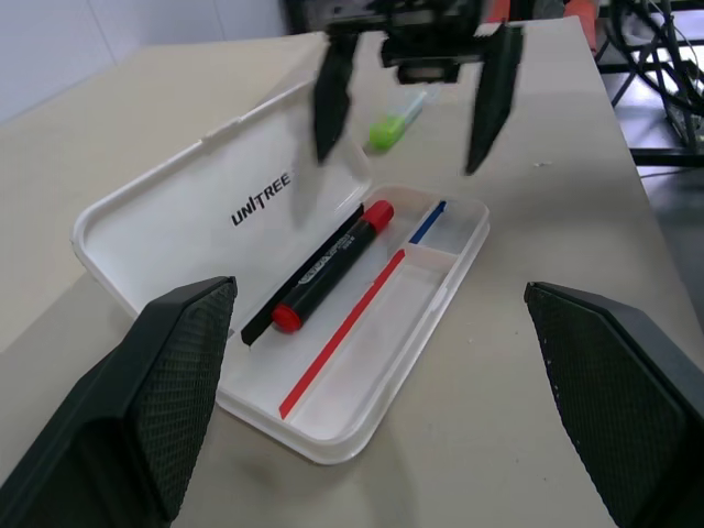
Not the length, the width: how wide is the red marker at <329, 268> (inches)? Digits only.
0.7
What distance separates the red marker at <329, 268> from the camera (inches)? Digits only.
10.2
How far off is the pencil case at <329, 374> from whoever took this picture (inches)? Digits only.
8.6
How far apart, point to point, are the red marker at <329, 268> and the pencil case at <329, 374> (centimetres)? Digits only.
6.7
